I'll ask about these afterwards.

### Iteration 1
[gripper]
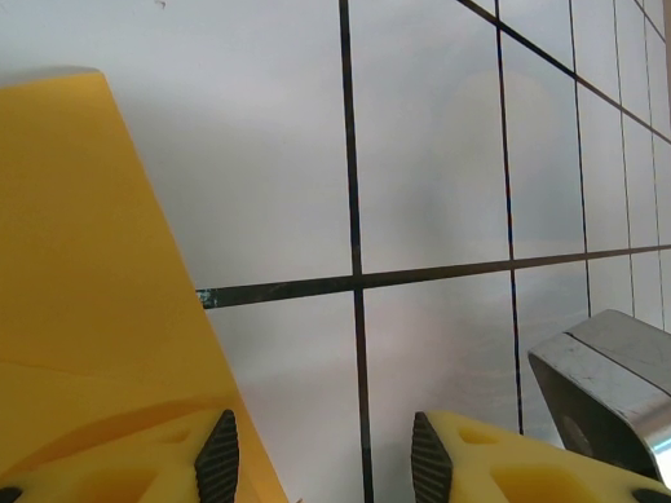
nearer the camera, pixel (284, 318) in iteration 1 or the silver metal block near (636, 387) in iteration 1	the silver metal block near (636, 387) in iteration 1

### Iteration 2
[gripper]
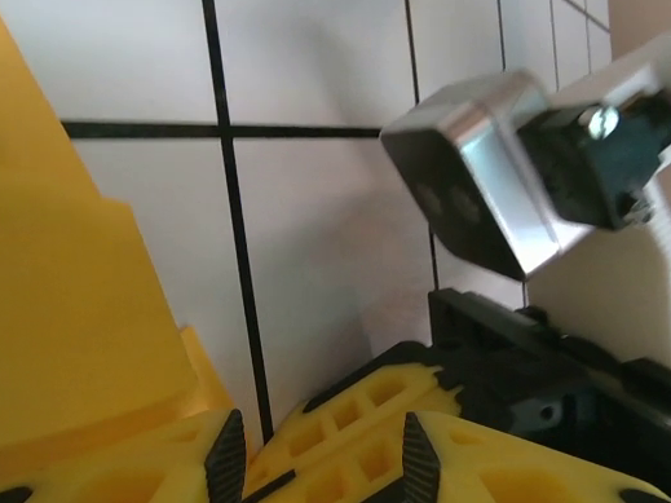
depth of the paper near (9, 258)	8.6 centimeters
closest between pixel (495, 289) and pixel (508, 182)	pixel (508, 182)
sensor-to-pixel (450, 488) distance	6.9 centimeters
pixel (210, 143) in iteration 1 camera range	10.4 centimeters

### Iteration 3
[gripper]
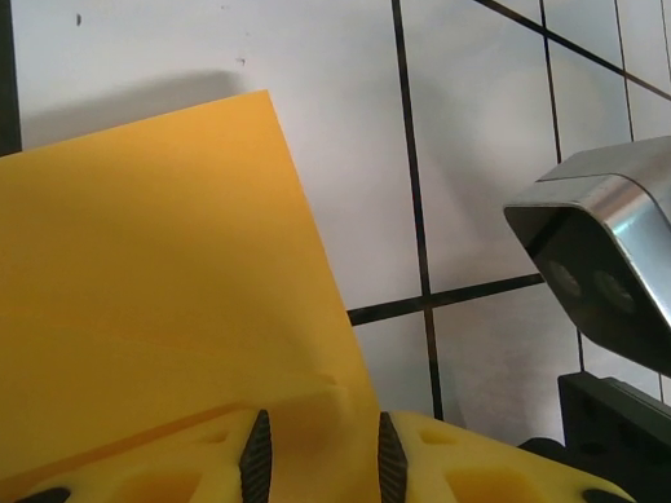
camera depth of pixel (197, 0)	10.0 centimeters

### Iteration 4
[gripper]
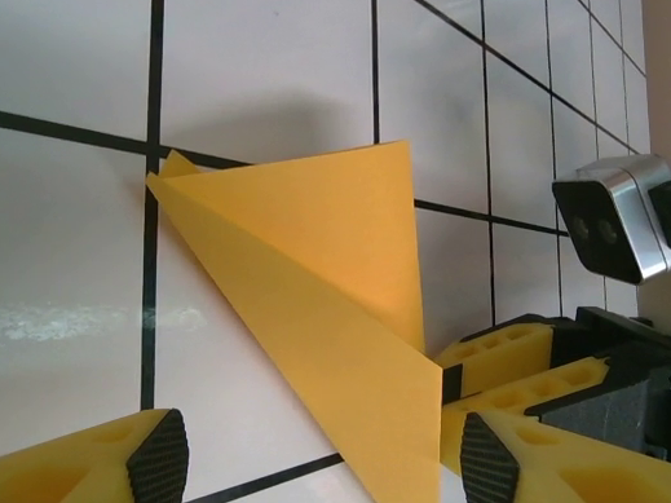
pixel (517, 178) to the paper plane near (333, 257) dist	19.8 centimeters
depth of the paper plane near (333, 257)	16.0 centimeters
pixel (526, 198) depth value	32.4 centimeters
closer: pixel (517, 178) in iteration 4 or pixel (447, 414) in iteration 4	pixel (447, 414) in iteration 4

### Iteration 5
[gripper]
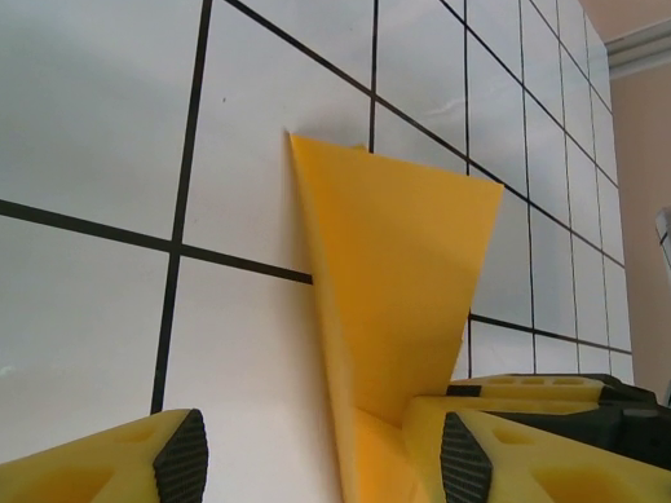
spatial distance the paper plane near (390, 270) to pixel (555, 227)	30.5 centimeters

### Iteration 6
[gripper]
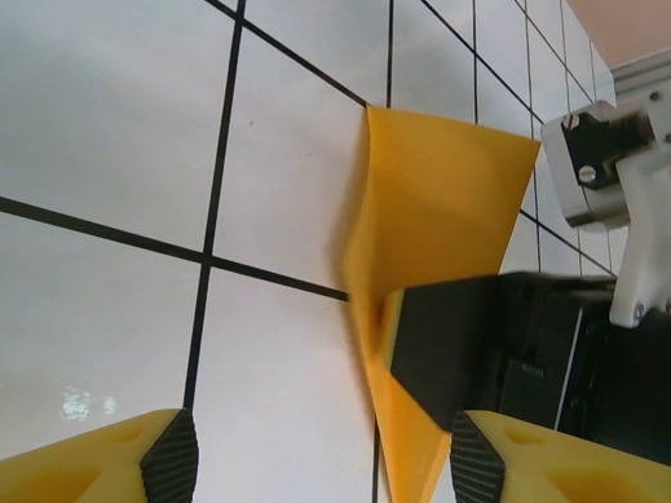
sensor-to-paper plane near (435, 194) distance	23.0 centimeters
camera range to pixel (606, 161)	16.9 centimeters
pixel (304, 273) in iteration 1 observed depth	12.2 centimeters
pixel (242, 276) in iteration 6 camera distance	18.7 centimeters
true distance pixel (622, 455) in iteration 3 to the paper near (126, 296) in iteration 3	11.6 centimeters
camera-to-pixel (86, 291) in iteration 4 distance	12.5 centimeters
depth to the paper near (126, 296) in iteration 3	8.3 centimeters
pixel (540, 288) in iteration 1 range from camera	23.5 centimeters
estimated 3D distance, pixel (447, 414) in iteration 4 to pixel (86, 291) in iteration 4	12.1 centimeters
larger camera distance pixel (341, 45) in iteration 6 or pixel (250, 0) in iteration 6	pixel (341, 45) in iteration 6
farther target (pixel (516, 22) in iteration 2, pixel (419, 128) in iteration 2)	pixel (516, 22) in iteration 2
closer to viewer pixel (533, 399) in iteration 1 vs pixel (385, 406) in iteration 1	pixel (385, 406) in iteration 1
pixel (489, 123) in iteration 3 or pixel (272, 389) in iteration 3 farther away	pixel (489, 123) in iteration 3
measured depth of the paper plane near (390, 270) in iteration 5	19.1 centimeters
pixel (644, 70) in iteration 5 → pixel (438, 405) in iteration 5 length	73.2 centimeters
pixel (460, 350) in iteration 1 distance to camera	17.7 centimeters
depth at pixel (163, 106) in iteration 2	11.3 centimeters
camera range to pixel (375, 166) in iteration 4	16.4 centimeters
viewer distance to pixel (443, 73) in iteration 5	32.1 centimeters
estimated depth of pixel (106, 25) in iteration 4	13.2 centimeters
